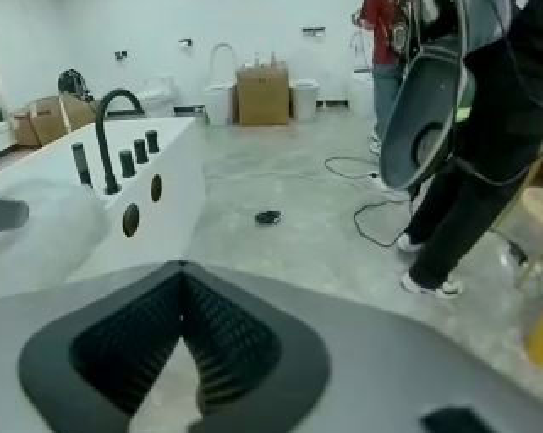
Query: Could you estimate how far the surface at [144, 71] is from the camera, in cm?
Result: About 286.8 cm from the camera.
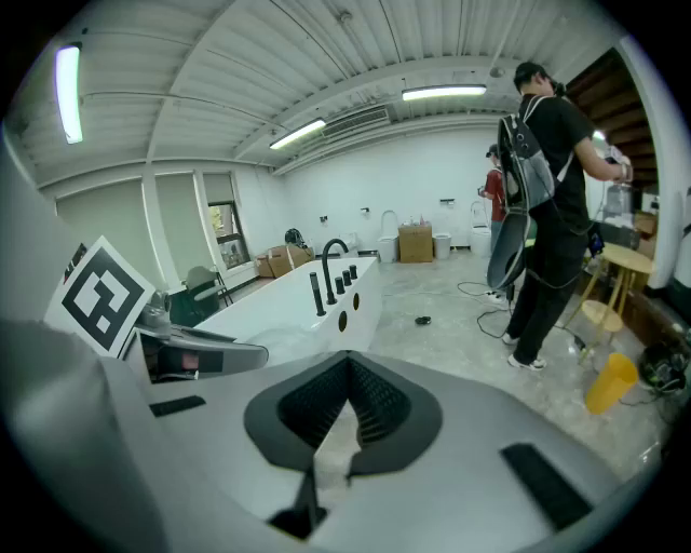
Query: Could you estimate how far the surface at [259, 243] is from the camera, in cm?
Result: About 339.6 cm from the camera.
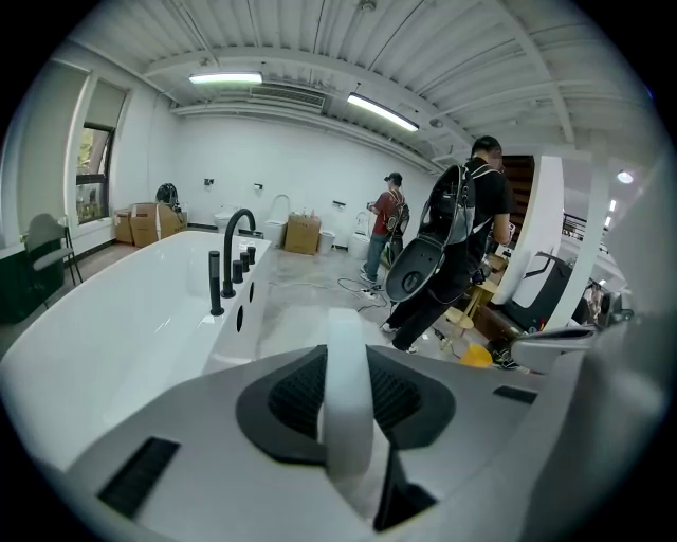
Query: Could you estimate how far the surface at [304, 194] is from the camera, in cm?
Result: About 295.5 cm from the camera.
